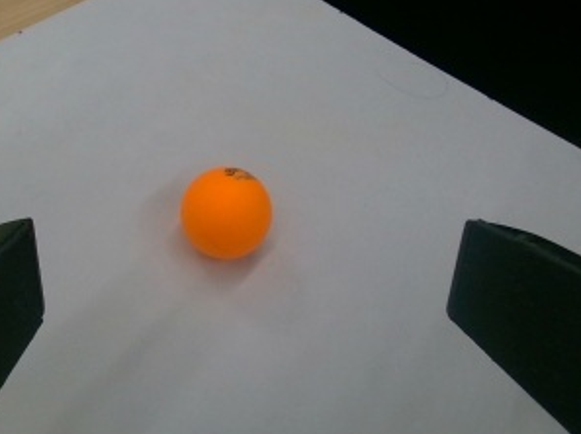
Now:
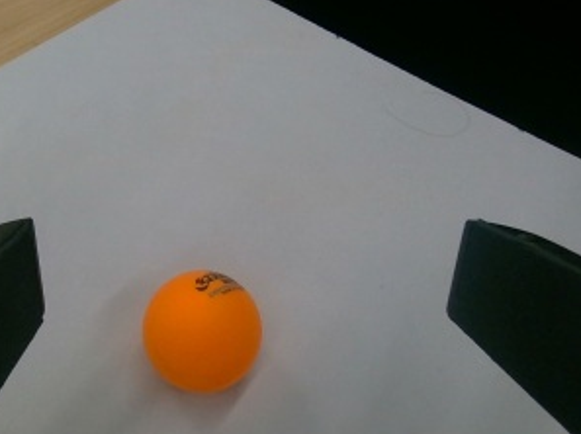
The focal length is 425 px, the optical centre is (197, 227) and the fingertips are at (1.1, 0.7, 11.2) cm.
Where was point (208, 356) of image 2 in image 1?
[232, 225]
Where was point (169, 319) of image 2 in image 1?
[204, 196]
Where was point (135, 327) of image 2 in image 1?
[173, 212]
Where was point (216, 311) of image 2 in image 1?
[239, 191]
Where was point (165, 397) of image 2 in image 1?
[195, 268]
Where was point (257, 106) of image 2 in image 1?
[267, 63]
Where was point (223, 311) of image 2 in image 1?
[244, 192]
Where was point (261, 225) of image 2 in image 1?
[270, 152]
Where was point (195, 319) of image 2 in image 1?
[223, 197]
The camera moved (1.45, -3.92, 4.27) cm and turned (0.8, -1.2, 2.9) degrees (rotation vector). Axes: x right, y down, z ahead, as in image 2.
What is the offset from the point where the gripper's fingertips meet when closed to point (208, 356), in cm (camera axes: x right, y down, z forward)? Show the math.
In image 1: (232, 225)
Lens distortion: small
Without the rotation = (232, 225) rotated by (-0.8, 1.2, -2.9) degrees = (241, 229)
Disparity in y = 229 − 356 = -127 px
Pixels from centre = 229 − 227 = 2 px
Depth = (focal length × move down − pixels from centre × move ahead) ÷ disparity = (425 × (-3.92) − 2 × 4.27) ÷ (-127) = (-1666 − 8.54) ÷ (-127) = -1674.54 ÷ (-127) = 13.2 cm
Right of the camera = (x − centre x) × depth ÷ focal length = (208 − 197) × 13.2 ÷ 425 = 0.3 cm
Down from the camera = (y − centre y) × depth ÷ focal length = (356 − 227) × 13.2 ÷ 425 = 4.0 cm
From the fingertips = (right, down, depth) − fingertips = (0.3, 4.0, 13.2) − (1.1, 0.7, 11.2) = (-0.8, 3.3, 2.0) cm
Between the fingers? no
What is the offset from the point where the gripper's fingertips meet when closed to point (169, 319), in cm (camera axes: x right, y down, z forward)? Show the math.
In image 1: (204, 196)
Lens distortion: small
Without the rotation = (204, 196) rotated by (-0.8, 1.2, -2.9) degrees = (211, 201)
Disparity in y = 201 − 319 = -118 px
Pixels from centre = 201 − 227 = -26 px
Depth = (focal length × move down − pixels from centre × move ahead) ÷ disparity = (425 × (-3.92) − (-26) × 4.27) ÷ (-118) = (-1666 − (-111.02)) ÷ (-118) = -1554.98 ÷ (-118) = 13.2 cm
Right of the camera = (x − centre x) × depth ÷ focal length = (169 − 197) × 13.2 ÷ 425 = -0.9 cm
Down from the camera = (y − centre y) × depth ÷ focal length = (319 − 227) × 13.2 ÷ 425 = 2.9 cm
From the fingertips = (right, down, depth) − fingertips = (-0.9, 2.9, 13.2) − (1.1, 0.7, 11.2) = (-2.0, 2.2, 2.0) cm
Between the fingers? no
